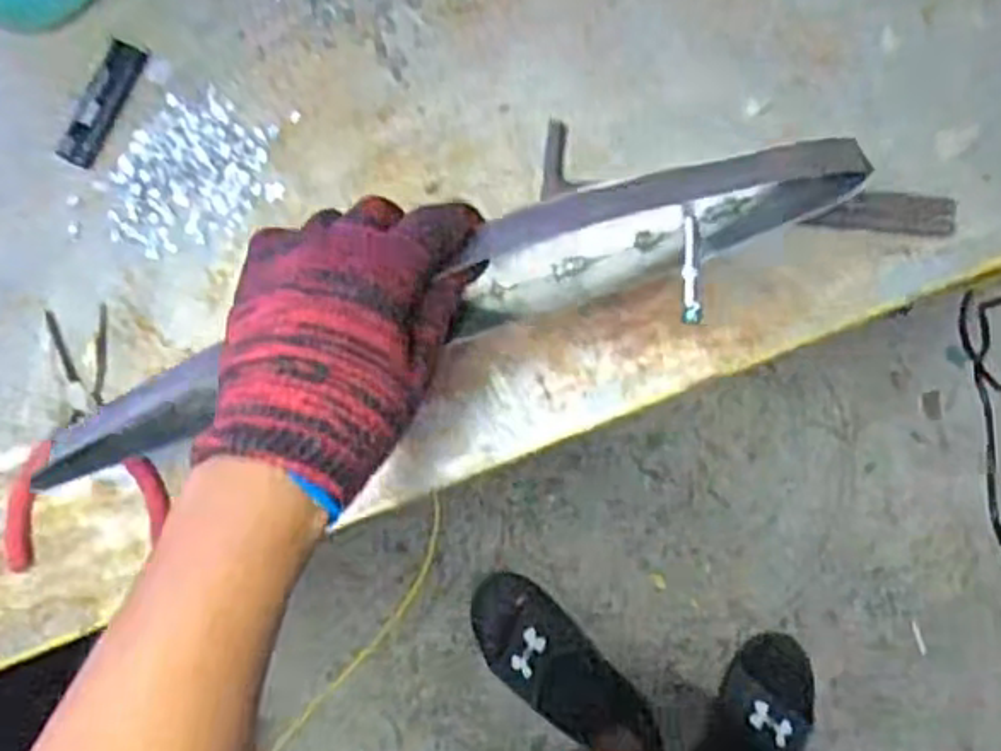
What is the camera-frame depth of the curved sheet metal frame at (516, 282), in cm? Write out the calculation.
Opposite edges: (53, 438), (871, 164)
Actual span across the view ≈ 40.0 cm
Apparent span = √((871 - 53)² + (438 - 164)²) = 863 px
Focal length ≈ 1000 px
Depth = focal length × actual span / apparent span = 1000 × 40.0 / 863 = 46.3 cm
